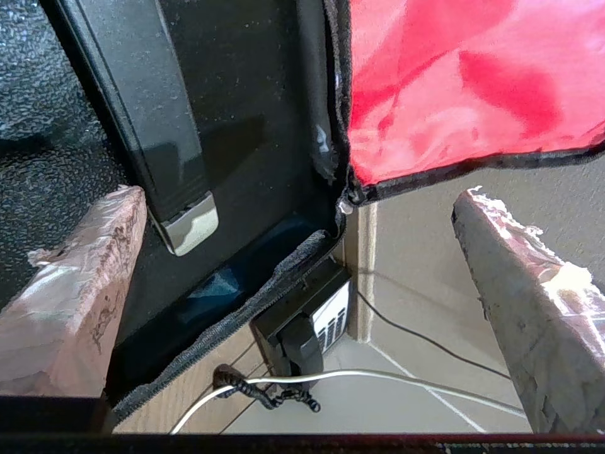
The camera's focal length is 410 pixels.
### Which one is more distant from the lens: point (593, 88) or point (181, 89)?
Point (593, 88) is the more distant one.

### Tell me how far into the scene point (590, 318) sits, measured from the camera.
Around 8.7 centimeters.

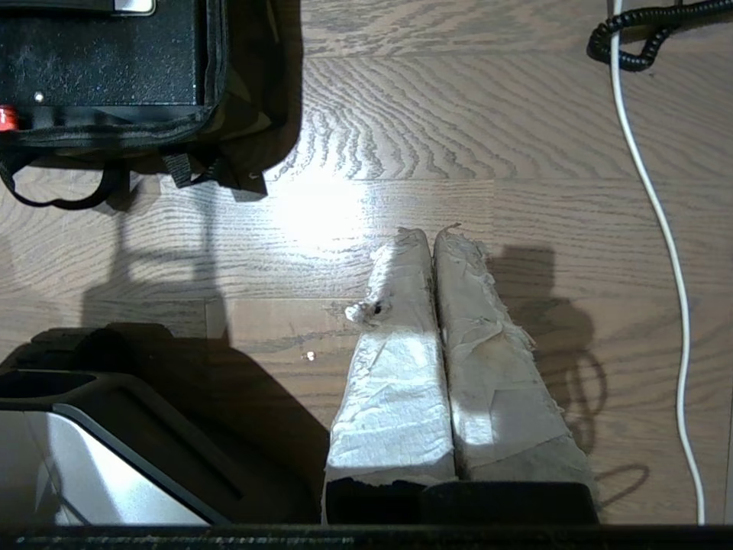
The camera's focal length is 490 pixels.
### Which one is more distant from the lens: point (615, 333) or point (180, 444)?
Point (615, 333) is the more distant one.

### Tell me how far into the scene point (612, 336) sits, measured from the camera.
Around 54.4 centimeters.

